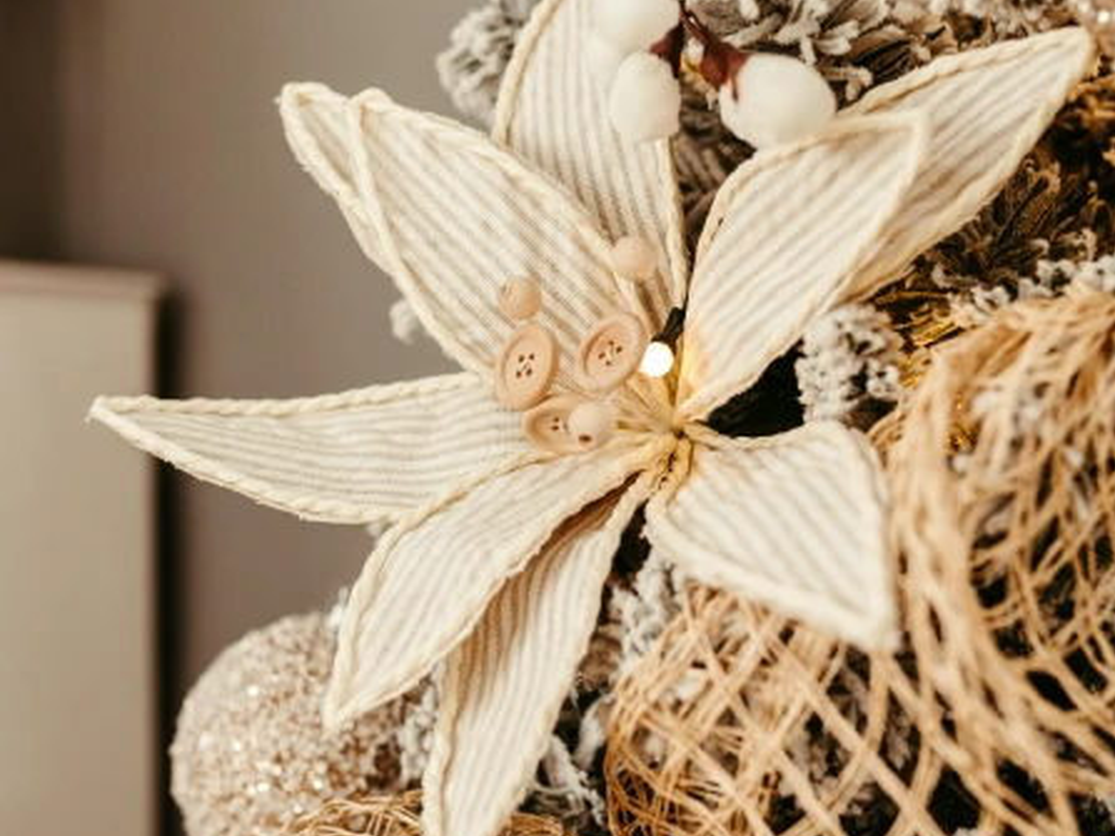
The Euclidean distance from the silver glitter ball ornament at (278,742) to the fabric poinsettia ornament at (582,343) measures 0.196 meters.
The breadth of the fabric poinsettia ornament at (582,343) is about 0.249 meters.
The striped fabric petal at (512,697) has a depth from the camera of 0.504 meters.
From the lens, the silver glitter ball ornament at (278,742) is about 0.653 meters away.
